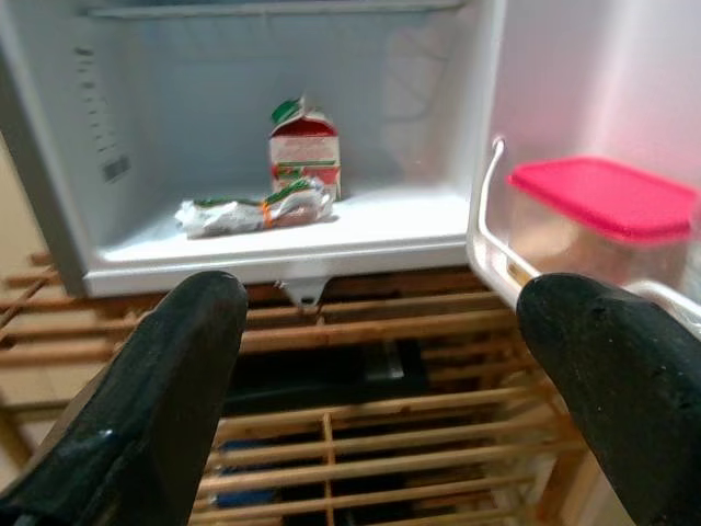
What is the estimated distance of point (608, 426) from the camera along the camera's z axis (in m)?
0.076

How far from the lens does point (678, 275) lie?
0.616 ft

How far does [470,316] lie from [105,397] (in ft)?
1.152

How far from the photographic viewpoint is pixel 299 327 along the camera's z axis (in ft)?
1.248

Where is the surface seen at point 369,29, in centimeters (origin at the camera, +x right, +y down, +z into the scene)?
(2.0, -25.0, 48.3)

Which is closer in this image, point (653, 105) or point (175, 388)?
point (175, 388)

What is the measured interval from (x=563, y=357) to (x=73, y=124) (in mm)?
406

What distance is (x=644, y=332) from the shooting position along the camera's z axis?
0.067 meters

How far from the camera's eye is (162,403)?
0.198 ft

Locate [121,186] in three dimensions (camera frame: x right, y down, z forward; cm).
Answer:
(-22.5, -7.0, 43.2)

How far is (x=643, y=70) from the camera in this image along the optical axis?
0.808 feet

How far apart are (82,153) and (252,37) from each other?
217 millimetres

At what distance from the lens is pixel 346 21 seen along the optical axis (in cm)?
47.5

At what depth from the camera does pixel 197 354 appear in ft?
0.237

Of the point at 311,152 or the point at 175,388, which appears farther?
the point at 311,152

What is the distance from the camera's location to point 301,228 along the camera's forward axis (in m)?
0.419

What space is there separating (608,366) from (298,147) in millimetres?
402

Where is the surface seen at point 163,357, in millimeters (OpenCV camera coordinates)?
(-27, 14, 64)

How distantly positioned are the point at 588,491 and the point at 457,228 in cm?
40.4

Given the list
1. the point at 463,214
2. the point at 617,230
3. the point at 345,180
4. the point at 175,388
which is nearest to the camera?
the point at 175,388

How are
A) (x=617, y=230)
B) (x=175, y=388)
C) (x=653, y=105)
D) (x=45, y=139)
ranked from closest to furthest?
(x=175, y=388) < (x=617, y=230) < (x=653, y=105) < (x=45, y=139)

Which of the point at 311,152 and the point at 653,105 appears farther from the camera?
the point at 311,152

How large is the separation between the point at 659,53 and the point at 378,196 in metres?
0.283
